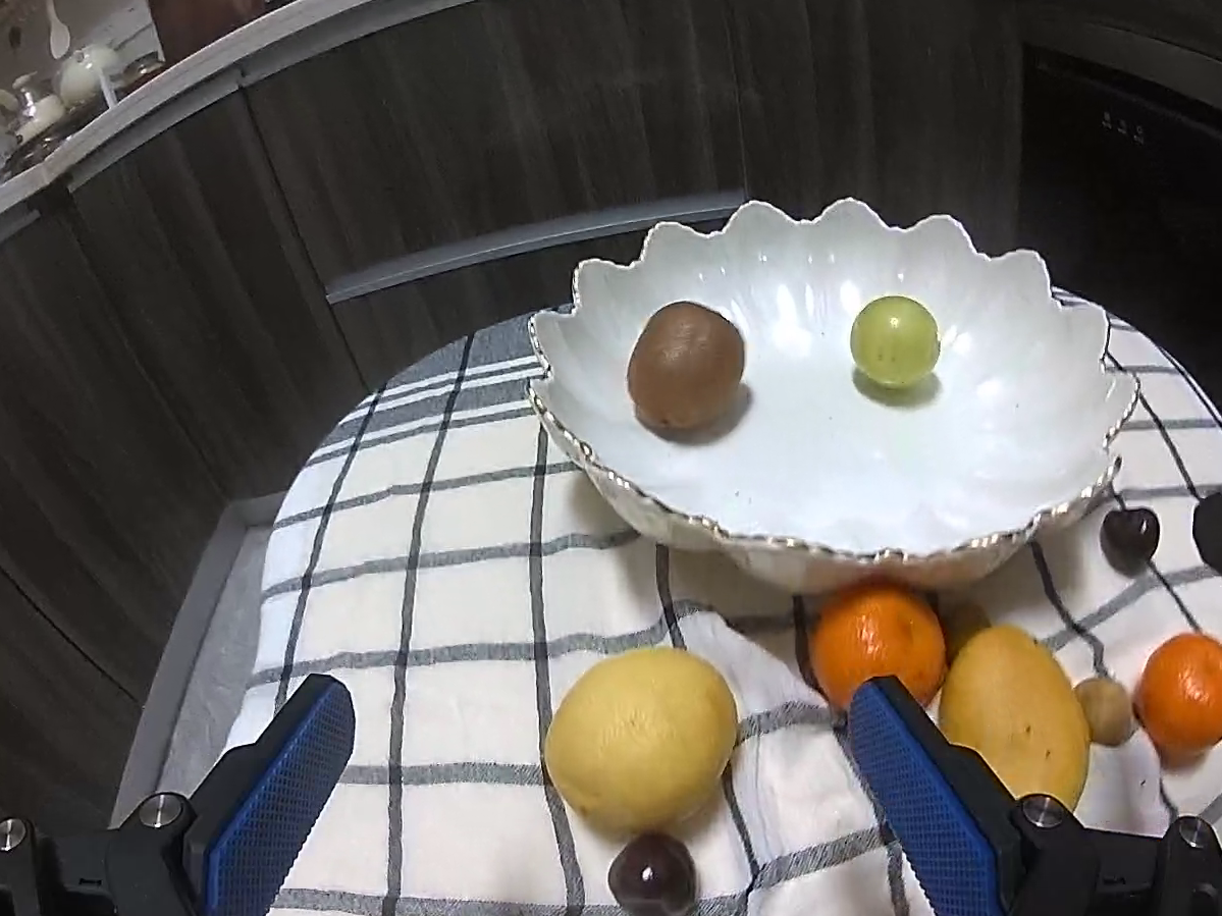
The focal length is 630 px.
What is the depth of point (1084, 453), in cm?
20.2
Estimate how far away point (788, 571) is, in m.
0.187
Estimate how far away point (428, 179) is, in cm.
69.3
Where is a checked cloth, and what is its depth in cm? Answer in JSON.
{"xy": [457, 586], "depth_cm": 27.8}
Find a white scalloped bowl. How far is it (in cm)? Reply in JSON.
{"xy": [997, 465], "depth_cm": 25.5}
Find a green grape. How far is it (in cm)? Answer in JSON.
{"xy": [892, 340], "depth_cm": 28.6}
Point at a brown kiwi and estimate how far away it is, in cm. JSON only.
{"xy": [685, 366], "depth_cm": 28.9}
